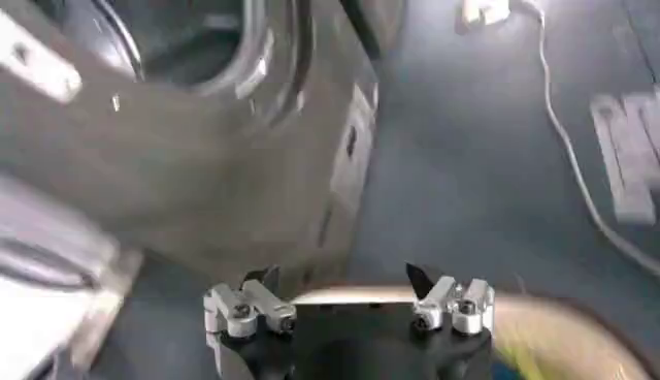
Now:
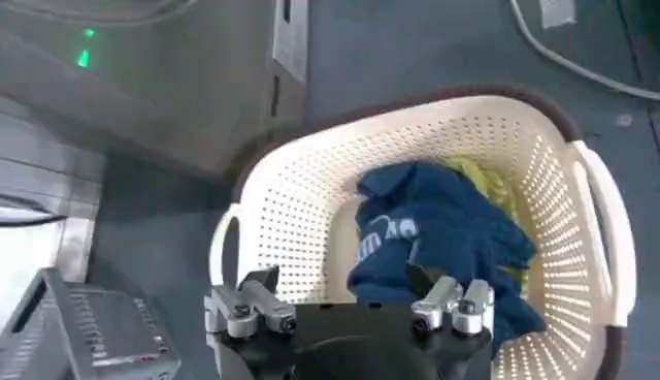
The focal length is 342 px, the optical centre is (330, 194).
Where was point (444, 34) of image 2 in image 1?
[505, 197]
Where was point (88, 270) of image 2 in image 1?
[100, 349]
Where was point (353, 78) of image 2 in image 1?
[405, 220]
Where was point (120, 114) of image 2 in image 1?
[173, 235]
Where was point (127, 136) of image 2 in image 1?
[173, 255]
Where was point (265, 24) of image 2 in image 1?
[330, 159]
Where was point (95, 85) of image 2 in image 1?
[160, 208]
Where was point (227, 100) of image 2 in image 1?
[277, 228]
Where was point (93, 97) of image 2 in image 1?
[154, 218]
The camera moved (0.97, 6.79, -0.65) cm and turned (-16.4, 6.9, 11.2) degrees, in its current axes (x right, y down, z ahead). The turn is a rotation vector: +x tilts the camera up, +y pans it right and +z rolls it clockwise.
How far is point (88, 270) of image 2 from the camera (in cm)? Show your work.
Same point in image 1: (100, 349)
Lens distortion: small
With the camera's turn undone = (100, 349) rotated by (16.4, -6.9, -11.2) degrees = (89, 294)
Parallax in y = 294 − 270 = 24 px
Pixels from centre = 294 − 194 = 100 px
Depth = (focal length × move down − pixels from centre × move ahead) ÷ parallax = (342 × 6.79 − 100 × (-0.65)) ÷ 24 = (2322.18 − (-65)) ÷ 24 = 2387.18 ÷ 24 = 99.5 cm
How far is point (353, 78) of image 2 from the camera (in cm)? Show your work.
Same point in image 1: (405, 220)
Lens distortion: small
With the camera's turn undone = (405, 220) rotated by (16.4, -6.9, -11.2) degrees = (358, 111)
Parallax in y = 111 − 78 = 33 px
Pixels from centre = 111 − 194 = -83 px
Depth = (focal length × move down − pixels from centre × move ahead) ÷ parallax = (342 × 6.79 − (-83) × (-0.65)) ÷ 33 = (2322.18 − 53.95) ÷ 33 = 2268.23 ÷ 33 = 68.7 cm
